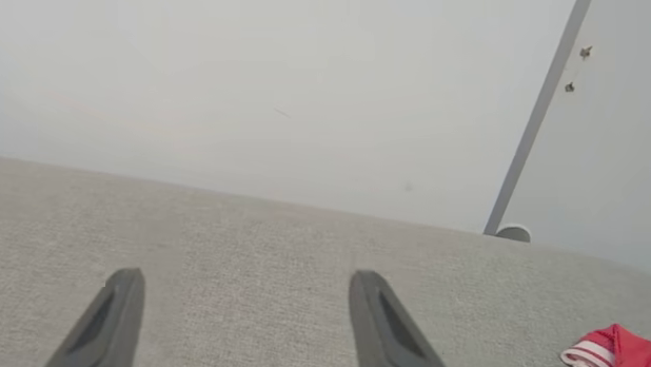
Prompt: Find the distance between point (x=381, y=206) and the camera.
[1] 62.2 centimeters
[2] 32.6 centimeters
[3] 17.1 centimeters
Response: [1] 62.2 centimeters

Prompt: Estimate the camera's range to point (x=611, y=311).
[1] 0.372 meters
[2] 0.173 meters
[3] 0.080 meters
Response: [1] 0.372 meters

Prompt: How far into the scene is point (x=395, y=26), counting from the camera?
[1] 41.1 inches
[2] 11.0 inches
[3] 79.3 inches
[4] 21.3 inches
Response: [4] 21.3 inches

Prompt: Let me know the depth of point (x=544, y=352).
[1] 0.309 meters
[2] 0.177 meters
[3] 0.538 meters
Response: [1] 0.309 meters

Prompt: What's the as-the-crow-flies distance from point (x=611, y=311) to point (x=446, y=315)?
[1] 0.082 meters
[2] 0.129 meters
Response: [2] 0.129 meters

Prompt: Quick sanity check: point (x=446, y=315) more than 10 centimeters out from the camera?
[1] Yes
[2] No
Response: [1] Yes

